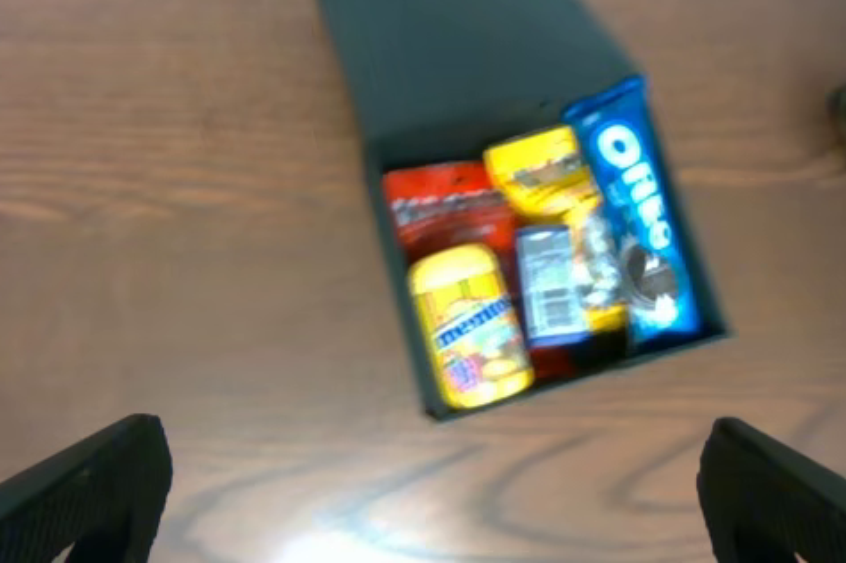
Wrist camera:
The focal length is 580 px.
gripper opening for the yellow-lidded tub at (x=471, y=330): 56 millimetres
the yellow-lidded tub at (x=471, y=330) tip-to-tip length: 92 millimetres
